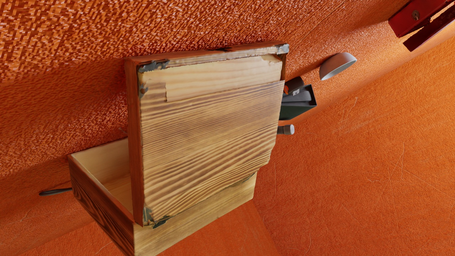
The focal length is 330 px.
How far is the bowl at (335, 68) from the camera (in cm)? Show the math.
Opposite edges: (320, 77), (355, 57)
Actual size ≈ 11.3 cm
Size in pixels = √((355 − 320)² + (77 − 57)²) = 40 px
Depth = focal length × actual size / size in pixels = 330 × 11.3 / 40 = 93.2 cm
